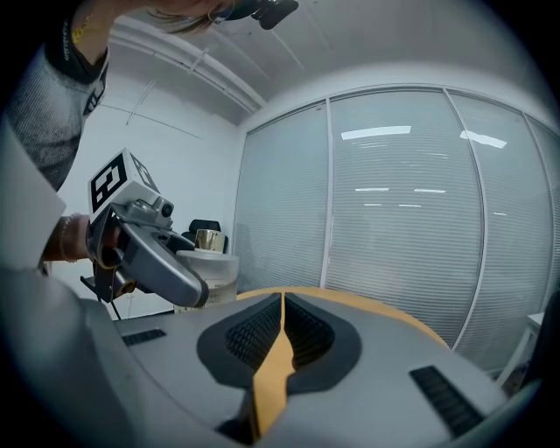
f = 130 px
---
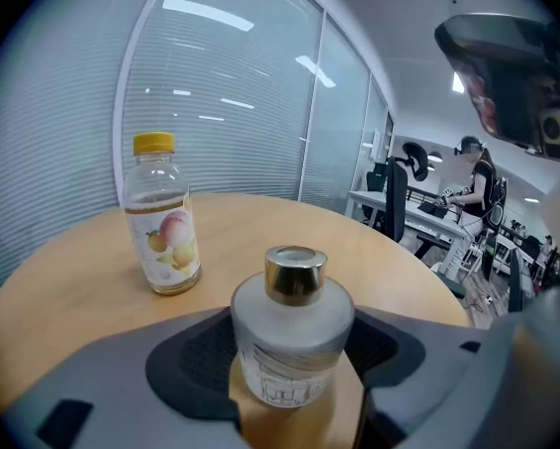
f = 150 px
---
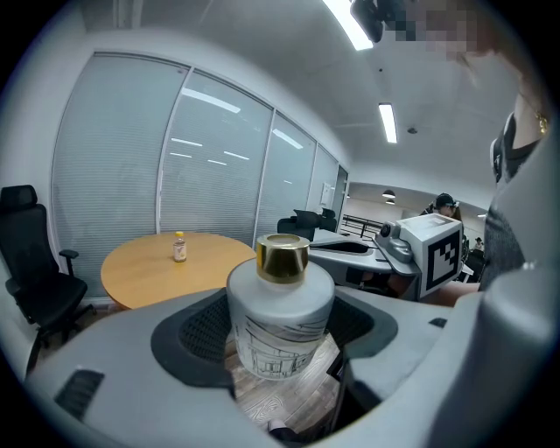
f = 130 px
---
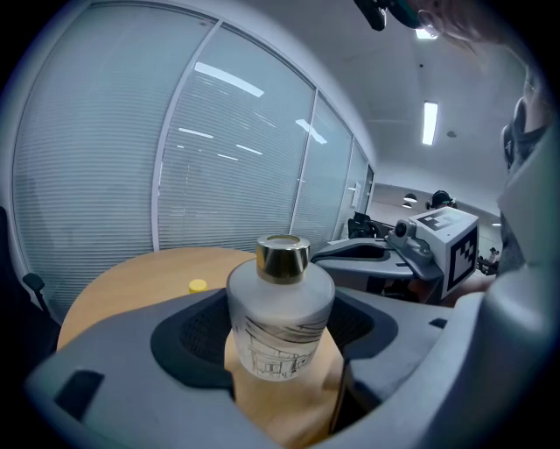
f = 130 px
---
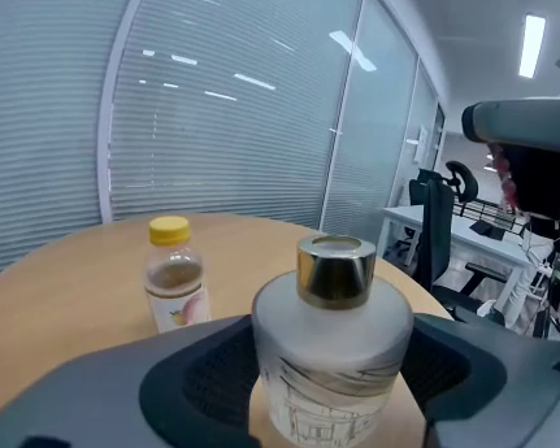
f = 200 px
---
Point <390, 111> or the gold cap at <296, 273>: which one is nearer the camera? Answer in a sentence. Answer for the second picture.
Depth-wise, of point <390, 111> and the gold cap at <296, 273>, the nearer is the gold cap at <296, 273>.
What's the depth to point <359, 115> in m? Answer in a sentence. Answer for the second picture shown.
Along the camera's viewing axis, point <359, 115> is 1.39 m out.
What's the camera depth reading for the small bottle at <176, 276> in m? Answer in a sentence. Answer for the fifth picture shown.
The camera depth at the small bottle at <176, 276> is 0.19 m.
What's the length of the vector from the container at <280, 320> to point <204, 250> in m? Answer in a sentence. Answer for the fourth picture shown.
The distance from the container at <280, 320> to point <204, 250> is 0.81 m.
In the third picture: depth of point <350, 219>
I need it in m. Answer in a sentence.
The distance between the camera and point <350, 219> comes out to 4.58 m.
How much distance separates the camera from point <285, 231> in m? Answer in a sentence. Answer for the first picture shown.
Point <285, 231> sits 1.08 m from the camera.
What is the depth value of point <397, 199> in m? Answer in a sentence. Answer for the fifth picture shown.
Point <397, 199> sits 1.97 m from the camera.
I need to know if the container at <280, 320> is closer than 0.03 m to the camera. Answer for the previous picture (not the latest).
No.
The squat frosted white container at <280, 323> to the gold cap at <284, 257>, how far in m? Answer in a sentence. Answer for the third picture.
From the squat frosted white container at <280, 323> to the gold cap at <284, 257> it is 0.03 m.
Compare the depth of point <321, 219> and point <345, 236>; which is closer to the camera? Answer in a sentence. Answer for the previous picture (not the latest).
For point <321, 219> versus point <345, 236>, closer to the camera is point <321, 219>.
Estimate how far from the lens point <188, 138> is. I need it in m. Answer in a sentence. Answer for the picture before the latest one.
From the lens, point <188, 138> is about 0.56 m away.
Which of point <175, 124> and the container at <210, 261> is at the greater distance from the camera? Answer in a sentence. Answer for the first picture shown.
For point <175, 124> versus the container at <210, 261>, the deeper object is point <175, 124>.
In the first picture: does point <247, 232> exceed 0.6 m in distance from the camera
Yes.
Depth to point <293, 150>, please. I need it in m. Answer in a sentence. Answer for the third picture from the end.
The camera sees point <293, 150> at a depth of 1.82 m.
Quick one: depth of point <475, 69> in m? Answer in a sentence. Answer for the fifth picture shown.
The z-distance from the camera to point <475, 69> is 1.71 m.
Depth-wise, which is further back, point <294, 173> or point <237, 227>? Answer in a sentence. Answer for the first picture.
Comparing point <294, 173> with point <237, 227>, the object at greater depth is point <237, 227>.
